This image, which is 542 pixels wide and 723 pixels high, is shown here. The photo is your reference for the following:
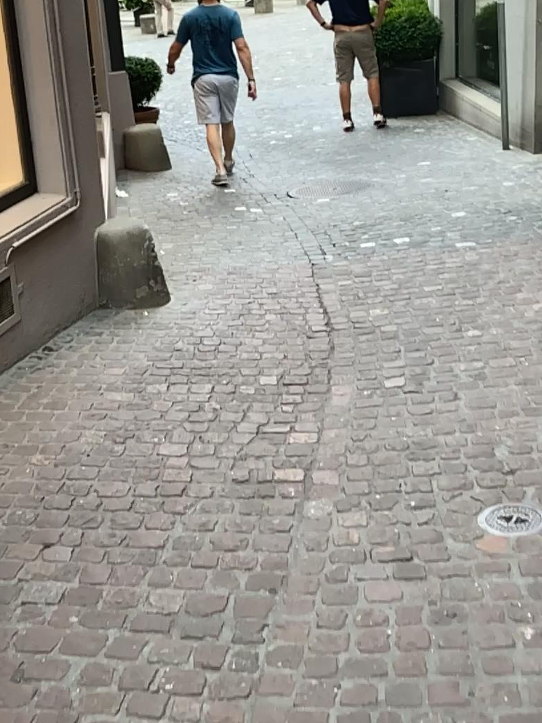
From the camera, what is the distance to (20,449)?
158 inches

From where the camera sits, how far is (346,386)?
14.8 ft

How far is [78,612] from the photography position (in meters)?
2.98

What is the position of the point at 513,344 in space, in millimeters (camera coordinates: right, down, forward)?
(1035, -71, 4778)

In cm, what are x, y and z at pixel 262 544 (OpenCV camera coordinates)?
(-3, 53, 333)

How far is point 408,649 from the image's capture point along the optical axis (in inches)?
109

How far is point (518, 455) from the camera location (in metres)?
3.80

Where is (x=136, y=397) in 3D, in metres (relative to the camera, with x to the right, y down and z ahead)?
(-0.54, 0.14, 4.50)

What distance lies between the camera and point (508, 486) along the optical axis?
358 cm

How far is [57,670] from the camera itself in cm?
274

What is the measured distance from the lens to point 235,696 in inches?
104

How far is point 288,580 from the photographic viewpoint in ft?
10.2
